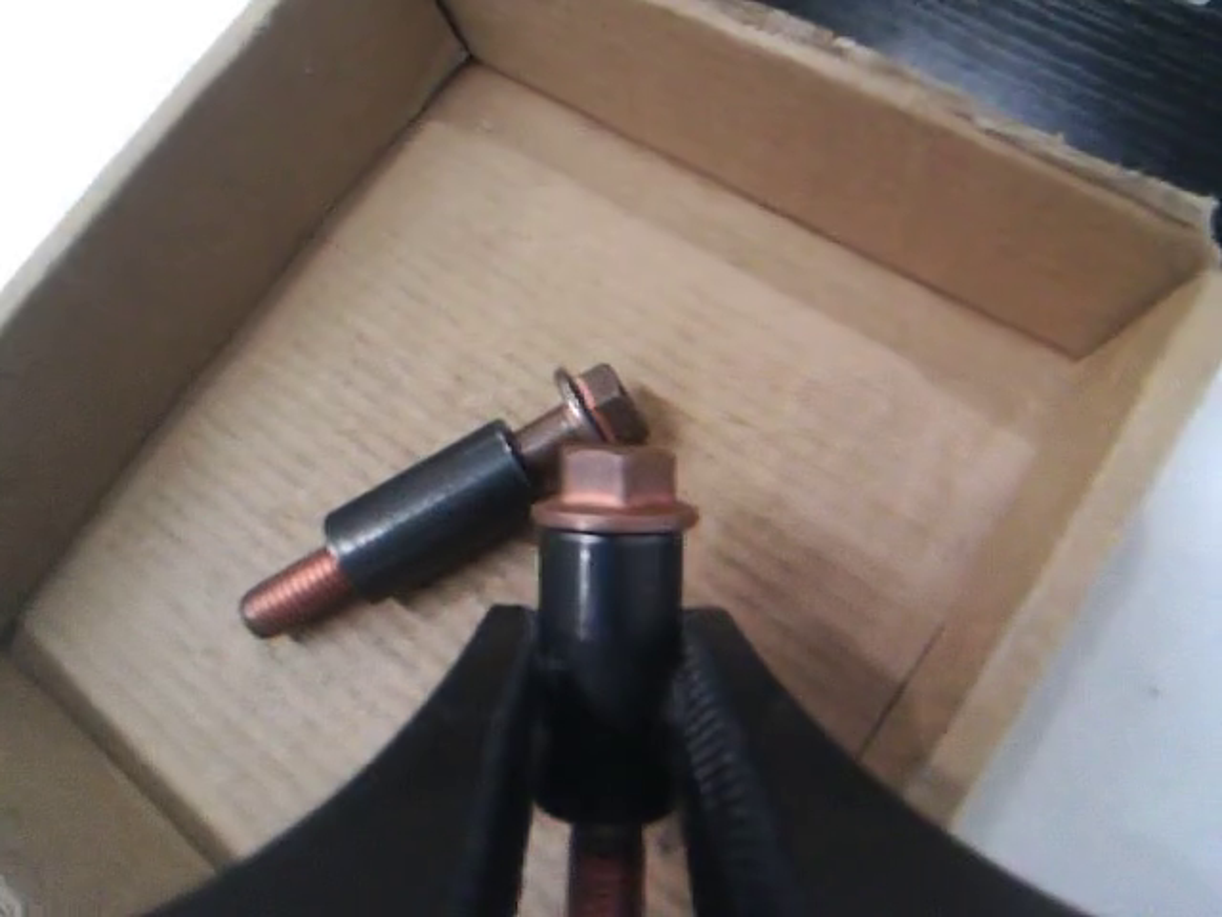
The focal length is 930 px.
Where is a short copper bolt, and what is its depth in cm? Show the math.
Location: (401, 533)
Edges: (252, 630), (627, 391)
Apparent size = sqrt((627 - 252)^2 + (630 - 391)^2) = 445 px
Real size: about 7.4 cm
Depth = focal length * real size / apparent size = 930 * 7.4 / 445 = 15.5 cm
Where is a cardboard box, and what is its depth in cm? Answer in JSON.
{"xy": [919, 339], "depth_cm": 15.9}
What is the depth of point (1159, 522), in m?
0.148
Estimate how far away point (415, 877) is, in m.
0.063
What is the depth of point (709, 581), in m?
0.155
